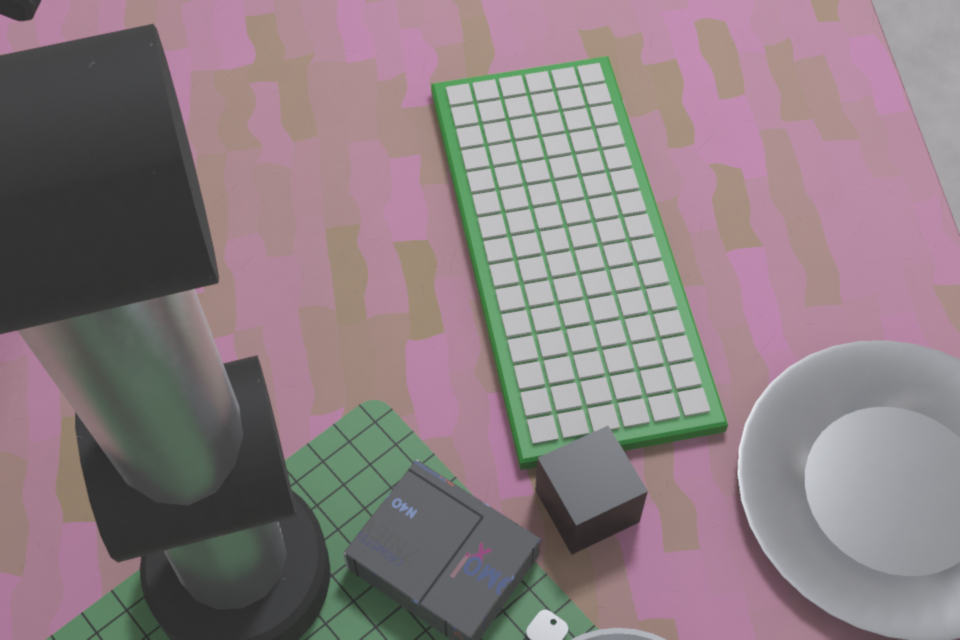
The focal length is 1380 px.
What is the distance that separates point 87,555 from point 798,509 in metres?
0.42

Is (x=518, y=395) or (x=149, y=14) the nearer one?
(x=518, y=395)

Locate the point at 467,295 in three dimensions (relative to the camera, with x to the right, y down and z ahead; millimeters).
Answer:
(-8, -16, 905)

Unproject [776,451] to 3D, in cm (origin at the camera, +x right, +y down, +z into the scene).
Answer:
(18.0, 8.0, 83.6)

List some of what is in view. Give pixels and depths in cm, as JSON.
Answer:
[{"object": "keyboard", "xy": [573, 261], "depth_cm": 90.2}, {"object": "box", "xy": [442, 554], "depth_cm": 78.5}]

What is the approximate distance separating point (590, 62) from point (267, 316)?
29.7cm

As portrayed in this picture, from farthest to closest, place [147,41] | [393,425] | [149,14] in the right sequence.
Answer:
[149,14], [393,425], [147,41]

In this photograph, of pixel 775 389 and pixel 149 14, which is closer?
pixel 775 389

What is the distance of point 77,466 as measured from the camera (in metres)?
0.84

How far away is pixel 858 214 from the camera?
0.94m

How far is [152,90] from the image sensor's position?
0.38m

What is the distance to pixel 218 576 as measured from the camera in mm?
717

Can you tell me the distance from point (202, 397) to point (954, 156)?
143.3cm

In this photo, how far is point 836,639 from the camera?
78.8 centimetres

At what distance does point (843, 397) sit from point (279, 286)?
0.37 metres

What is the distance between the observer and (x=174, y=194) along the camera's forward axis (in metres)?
0.38

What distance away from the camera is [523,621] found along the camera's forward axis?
794mm

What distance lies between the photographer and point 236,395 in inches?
24.99
